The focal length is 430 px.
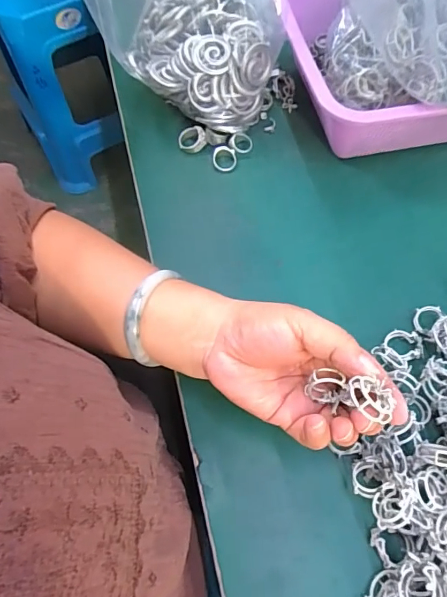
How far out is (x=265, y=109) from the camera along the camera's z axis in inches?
18.00

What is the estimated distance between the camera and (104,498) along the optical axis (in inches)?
8.04

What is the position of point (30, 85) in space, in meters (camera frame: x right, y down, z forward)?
(-0.459, -0.521, 1.092)

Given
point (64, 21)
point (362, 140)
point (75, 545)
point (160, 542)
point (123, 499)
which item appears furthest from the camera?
point (64, 21)

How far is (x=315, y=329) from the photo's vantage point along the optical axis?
0.239m

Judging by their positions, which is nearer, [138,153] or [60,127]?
[138,153]

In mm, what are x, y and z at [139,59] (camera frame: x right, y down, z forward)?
(-82, -246, 449)

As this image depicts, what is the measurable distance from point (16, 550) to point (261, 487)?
0.173 metres

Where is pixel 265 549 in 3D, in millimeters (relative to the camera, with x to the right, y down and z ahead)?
(31, 167, 283)

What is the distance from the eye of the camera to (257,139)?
44.4cm

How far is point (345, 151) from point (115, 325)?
282 millimetres

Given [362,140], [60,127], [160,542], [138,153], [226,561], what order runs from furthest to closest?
[60,127] → [138,153] → [362,140] → [226,561] → [160,542]

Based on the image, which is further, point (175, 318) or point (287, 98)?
point (287, 98)

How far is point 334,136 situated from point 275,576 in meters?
0.357

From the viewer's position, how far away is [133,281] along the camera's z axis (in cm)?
30.6

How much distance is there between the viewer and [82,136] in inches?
47.78

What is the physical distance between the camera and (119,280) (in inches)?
11.99

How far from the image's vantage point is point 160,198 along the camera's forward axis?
0.423m

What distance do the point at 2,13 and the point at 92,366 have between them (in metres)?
1.059

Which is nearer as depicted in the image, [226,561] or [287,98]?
[226,561]

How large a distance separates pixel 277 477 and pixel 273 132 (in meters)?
0.341

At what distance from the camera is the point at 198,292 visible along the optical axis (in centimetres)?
29.1

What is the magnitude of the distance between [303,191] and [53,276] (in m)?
0.247
